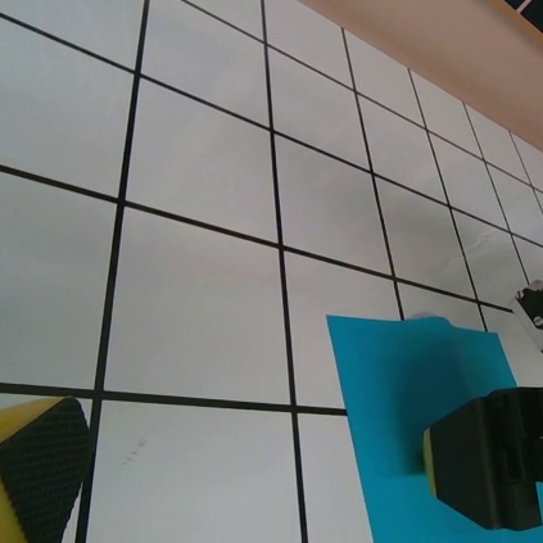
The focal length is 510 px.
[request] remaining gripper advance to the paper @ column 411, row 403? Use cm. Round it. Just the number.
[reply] 17
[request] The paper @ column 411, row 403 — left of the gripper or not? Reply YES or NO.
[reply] NO
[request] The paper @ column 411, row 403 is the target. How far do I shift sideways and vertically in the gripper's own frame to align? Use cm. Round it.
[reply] 5 to the right, then 17 down
